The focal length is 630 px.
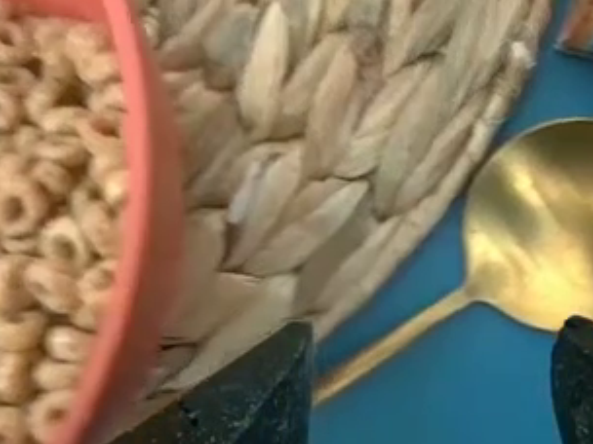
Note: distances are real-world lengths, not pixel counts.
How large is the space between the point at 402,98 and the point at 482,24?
0.027 m

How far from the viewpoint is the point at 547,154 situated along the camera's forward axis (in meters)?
0.146

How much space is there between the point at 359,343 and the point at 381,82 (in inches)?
2.57

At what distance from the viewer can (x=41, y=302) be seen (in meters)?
0.117

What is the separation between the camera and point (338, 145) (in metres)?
0.154

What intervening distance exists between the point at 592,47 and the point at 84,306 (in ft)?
0.410

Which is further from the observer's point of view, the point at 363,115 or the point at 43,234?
the point at 363,115

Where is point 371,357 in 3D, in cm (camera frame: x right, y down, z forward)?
(1.9, 3.4, 15.4)

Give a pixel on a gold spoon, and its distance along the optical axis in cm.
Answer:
[570, 248], 14.5 cm

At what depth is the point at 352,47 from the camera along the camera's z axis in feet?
0.517

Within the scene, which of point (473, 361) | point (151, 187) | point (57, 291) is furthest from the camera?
point (473, 361)

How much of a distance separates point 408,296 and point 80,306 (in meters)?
0.078

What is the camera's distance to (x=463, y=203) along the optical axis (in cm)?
15.5

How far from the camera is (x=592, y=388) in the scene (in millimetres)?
83

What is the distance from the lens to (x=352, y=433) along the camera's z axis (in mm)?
154

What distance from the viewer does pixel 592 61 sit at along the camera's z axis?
0.153 m

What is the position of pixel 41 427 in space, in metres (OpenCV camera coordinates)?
(-0.043, 0.035, 0.111)

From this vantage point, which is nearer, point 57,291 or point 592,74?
point 57,291
